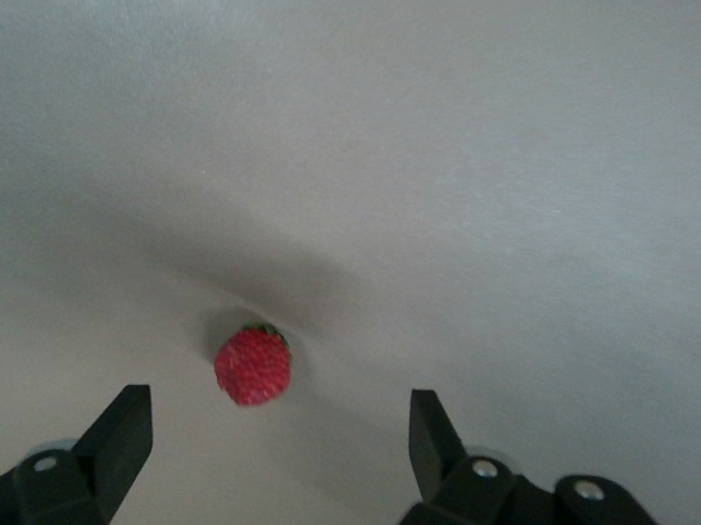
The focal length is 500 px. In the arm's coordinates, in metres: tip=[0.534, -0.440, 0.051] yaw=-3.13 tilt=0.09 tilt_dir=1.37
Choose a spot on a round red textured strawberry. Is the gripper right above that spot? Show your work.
Round red textured strawberry: at (252, 363)
Where the gripper would land: (287, 376)
Error right in the image: about -0.013 m
Error up in the image: about 0.007 m
Image right, in the arm's axes = (cos(yaw), sin(yaw)) = (cos(-3.13), sin(-3.13)) = (-1.000, -0.012)
Image up, in the arm's axes = (-sin(yaw), cos(yaw)) = (0.012, -1.000)
Move = error right * image right + error up * image up = -0.013 * (-1.000, -0.012) + 0.007 * (0.012, -1.000) = (0.013, -0.007) m
Goal = tip + move = (0.534, -0.440) + (0.013, -0.007) = (0.547, -0.447) m
Distance to move = sqrt(0.013^2 + (-0.007)^2) = 0.015 m
Lined up (within 0.02 m)? 0.015 < 0.02, so yes
